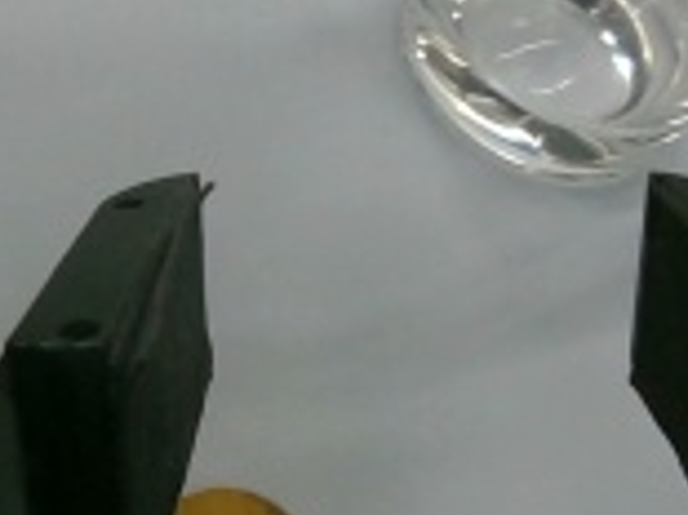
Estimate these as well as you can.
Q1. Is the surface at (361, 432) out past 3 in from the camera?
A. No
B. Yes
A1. B. Yes

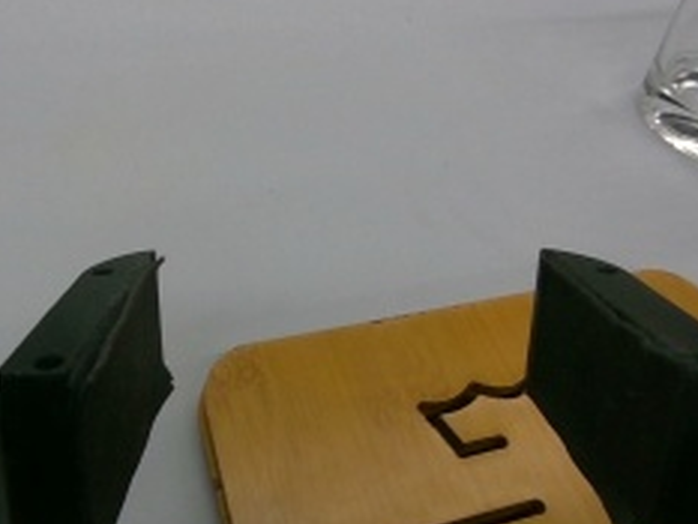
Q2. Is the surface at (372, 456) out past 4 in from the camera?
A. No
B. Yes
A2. B. Yes

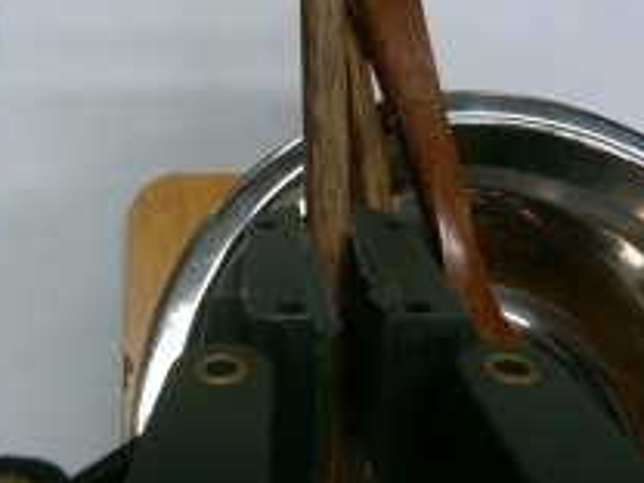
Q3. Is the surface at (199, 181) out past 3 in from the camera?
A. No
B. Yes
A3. B. Yes

